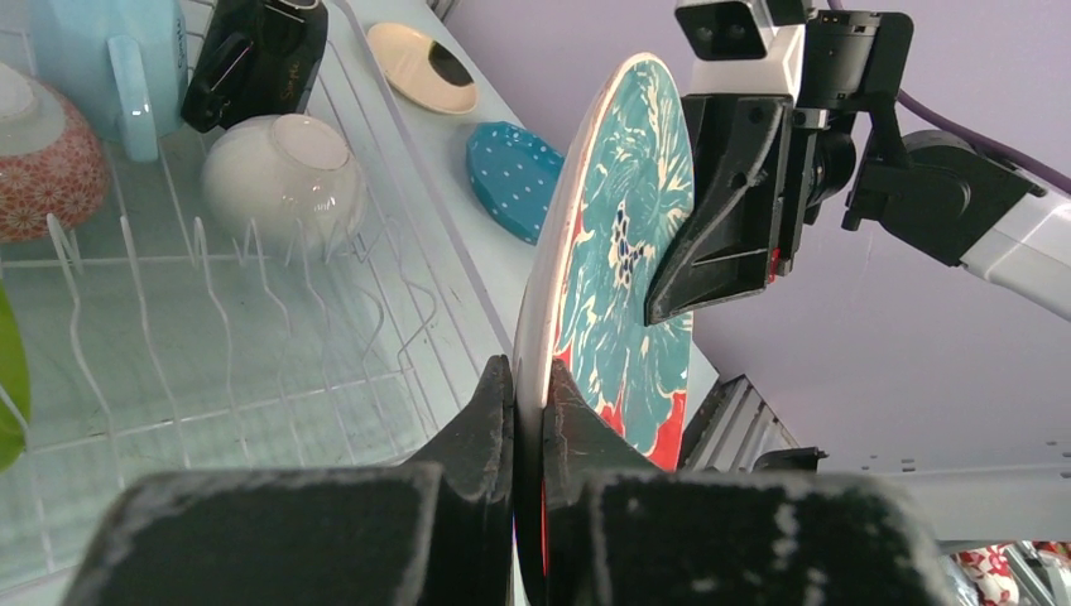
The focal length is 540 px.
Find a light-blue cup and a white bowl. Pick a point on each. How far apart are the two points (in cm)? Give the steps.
Light-blue cup: at (109, 43), depth: about 31.8 cm
White bowl: at (281, 177), depth: about 37.4 cm
Difference across the image: about 10.0 cm
Depth difference = 37.4 - 31.8 = 5.6 cm
Total distance = sqrt(difference across the image^2 + depth difference^2) = sqrt(10.0^2 + 5.6^2) = 11.5 cm
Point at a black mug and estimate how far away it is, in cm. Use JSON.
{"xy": [265, 38], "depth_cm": 38.1}
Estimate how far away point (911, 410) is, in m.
0.69
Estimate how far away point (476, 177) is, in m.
0.62
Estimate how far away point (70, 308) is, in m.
0.32
